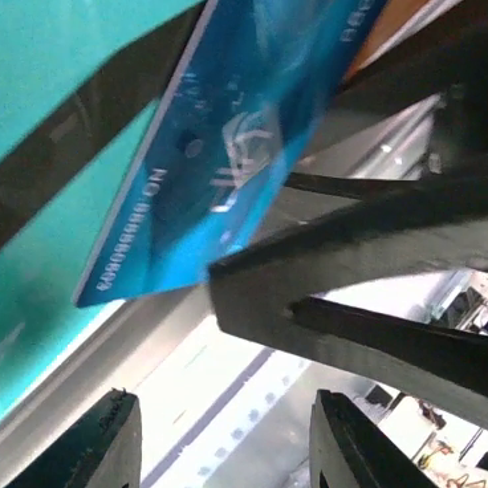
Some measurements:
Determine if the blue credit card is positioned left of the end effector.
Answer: no
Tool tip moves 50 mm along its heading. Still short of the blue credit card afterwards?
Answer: no
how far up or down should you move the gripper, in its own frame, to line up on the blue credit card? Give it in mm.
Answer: 68 mm up in the tool frame.
